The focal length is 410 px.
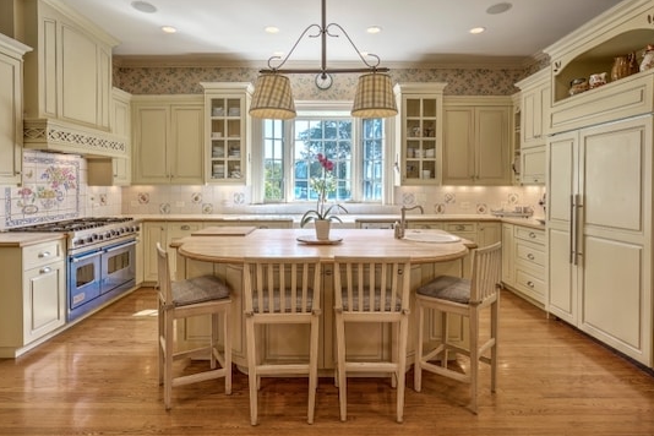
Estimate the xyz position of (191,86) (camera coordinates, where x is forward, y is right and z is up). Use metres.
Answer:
(5.42, -1.79, 1.74)

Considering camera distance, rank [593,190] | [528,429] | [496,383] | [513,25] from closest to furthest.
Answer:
[528,429]
[496,383]
[593,190]
[513,25]

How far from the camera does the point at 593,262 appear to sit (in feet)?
10.6

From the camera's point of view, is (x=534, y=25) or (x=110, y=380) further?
(x=534, y=25)

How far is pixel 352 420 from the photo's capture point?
222 cm

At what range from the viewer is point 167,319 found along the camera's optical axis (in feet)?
7.41

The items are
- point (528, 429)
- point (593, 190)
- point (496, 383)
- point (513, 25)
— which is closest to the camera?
point (528, 429)

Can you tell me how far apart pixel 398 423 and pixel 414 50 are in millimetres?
4282

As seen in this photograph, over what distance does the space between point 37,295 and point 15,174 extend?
984mm

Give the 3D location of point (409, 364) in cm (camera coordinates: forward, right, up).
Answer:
(265, 53, -93)

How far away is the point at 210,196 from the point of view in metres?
5.53

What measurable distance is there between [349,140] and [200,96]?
80.2 inches

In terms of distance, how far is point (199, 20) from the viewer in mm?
4099

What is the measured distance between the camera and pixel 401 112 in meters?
5.25

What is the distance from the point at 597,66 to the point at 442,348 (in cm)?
292

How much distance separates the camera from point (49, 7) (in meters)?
3.47

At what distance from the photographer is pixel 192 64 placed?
5.35m

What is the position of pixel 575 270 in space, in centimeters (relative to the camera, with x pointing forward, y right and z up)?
(345, 204, -43)

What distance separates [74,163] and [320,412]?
153 inches

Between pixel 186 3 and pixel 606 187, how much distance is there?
12.4 feet

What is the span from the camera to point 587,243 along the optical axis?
3.29 metres

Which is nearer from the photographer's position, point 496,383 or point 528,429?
point 528,429

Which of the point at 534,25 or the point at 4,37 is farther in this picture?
the point at 534,25
